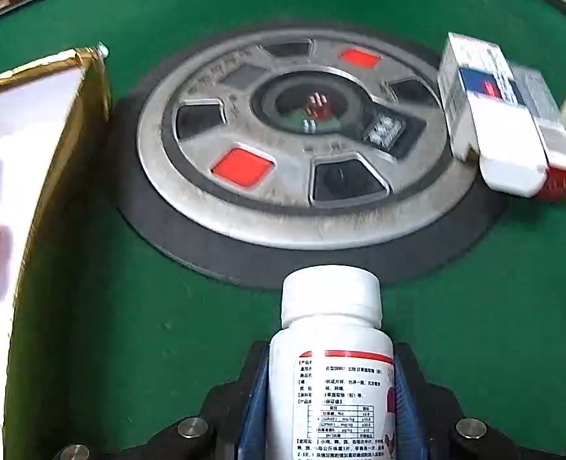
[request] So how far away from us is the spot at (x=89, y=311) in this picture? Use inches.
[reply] 6.1
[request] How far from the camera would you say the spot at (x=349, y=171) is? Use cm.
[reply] 19.3
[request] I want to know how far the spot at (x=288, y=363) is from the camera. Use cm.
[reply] 8.8
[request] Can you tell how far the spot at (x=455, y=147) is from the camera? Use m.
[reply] 0.198
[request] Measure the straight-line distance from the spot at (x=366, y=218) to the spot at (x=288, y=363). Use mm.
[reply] 102
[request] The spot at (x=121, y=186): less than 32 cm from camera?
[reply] yes
